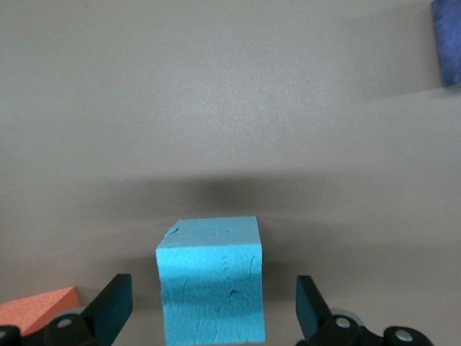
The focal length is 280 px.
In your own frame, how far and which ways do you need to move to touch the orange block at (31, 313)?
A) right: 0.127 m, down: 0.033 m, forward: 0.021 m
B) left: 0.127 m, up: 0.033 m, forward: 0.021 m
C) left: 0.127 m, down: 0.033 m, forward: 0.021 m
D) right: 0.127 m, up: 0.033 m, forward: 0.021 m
C
